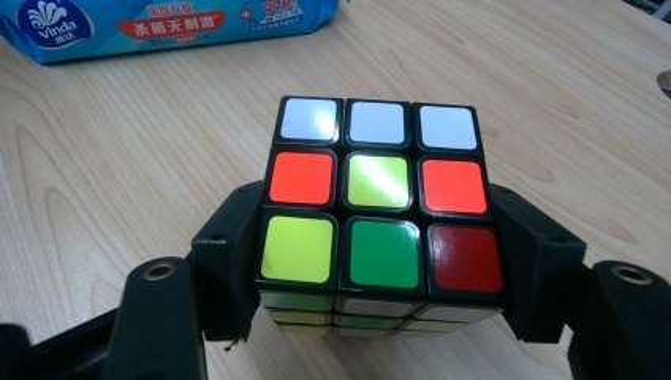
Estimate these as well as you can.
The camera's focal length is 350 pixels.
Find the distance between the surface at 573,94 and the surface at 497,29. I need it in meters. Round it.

0.08 meters

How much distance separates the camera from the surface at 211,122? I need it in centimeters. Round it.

20 centimeters

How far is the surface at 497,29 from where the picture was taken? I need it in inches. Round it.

11 inches

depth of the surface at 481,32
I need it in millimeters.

279 millimeters

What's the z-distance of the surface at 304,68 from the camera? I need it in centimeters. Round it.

24 centimeters

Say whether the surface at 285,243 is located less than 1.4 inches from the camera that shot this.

no

